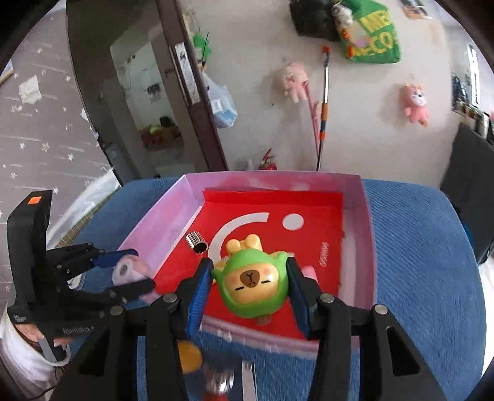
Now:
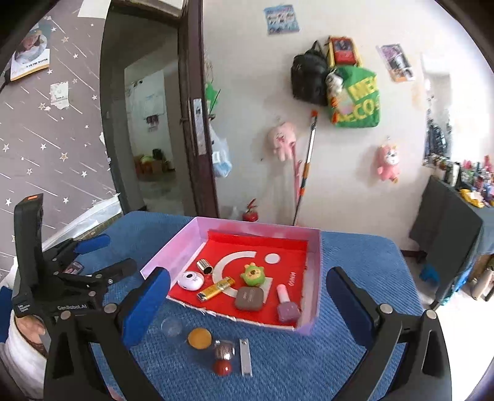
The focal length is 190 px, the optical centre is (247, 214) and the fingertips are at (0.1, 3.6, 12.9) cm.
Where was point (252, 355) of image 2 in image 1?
[261, 384]
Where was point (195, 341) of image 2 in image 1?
[182, 359]
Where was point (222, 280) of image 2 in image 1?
[220, 261]
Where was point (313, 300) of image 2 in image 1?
[358, 289]
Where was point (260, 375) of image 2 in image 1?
out of view
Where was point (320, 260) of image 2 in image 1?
[368, 220]
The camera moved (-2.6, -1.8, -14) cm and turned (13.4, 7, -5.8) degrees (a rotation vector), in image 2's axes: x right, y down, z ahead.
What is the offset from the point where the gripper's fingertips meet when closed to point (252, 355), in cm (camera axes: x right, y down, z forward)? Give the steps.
Match in image 1: (261, 384)
Lens distortion: too large to triangulate
Depth by eye ~ 22.8 cm
Right of the camera ~ 0.8 cm
Down from the camera ~ 21.3 cm
Offset = (right, down, depth) - fingertips = (0.8, 21.3, 22.8) - (0.1, 3.6, 12.9) = (0.7, 17.7, 9.9) cm
Between the fingers? no
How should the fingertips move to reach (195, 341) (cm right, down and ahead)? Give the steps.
Match in image 1: (182, 359)
Lens distortion: too large to triangulate
Depth by eye ~ 23.9 cm
Right of the camera ~ -8.1 cm
Down from the camera ~ 19.7 cm
Offset = (right, down, depth) - fingertips = (-8.1, 19.7, 23.9) - (0.1, 3.6, 12.9) = (-8.2, 16.1, 11.0) cm
Between the fingers? no
